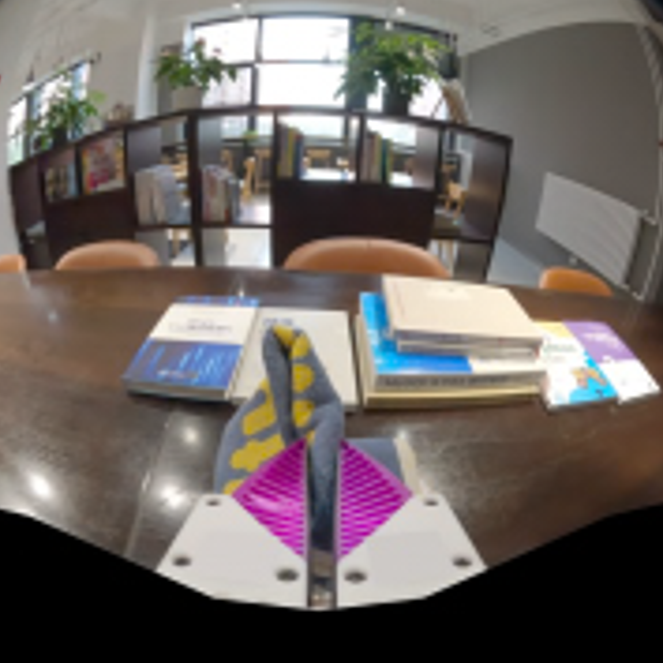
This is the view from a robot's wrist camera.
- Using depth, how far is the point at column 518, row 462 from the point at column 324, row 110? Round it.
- 145 cm
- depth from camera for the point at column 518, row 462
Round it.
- 32 cm
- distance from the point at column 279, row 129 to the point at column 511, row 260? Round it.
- 316 cm
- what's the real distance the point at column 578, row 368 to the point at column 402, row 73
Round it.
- 138 cm
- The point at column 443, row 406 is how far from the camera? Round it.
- 40 cm
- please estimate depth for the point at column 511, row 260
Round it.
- 335 cm
